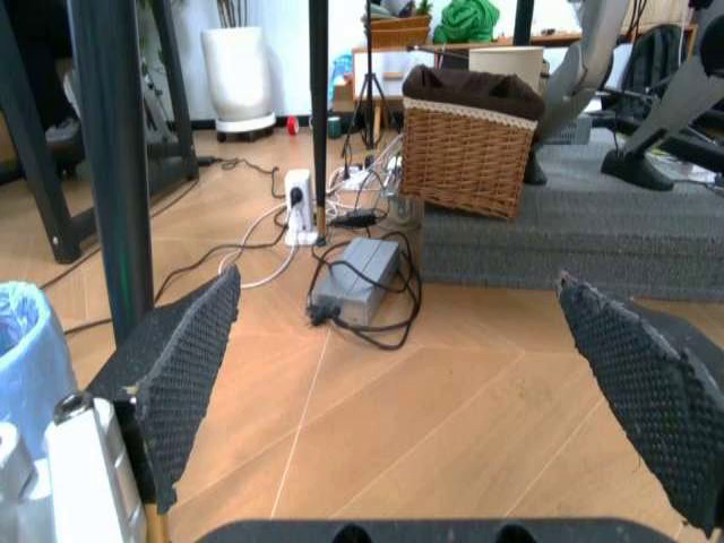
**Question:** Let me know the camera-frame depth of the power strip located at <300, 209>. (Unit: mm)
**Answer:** Roughly 1095 mm.

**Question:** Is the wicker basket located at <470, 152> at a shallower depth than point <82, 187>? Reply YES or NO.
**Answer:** YES.

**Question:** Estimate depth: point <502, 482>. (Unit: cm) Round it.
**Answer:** Roughly 51 cm.

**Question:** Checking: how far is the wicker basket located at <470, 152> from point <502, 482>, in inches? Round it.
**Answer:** Roughly 22 in.

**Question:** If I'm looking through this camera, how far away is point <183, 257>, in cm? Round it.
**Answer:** Roughly 110 cm.

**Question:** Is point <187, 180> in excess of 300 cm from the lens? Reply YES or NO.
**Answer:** NO.

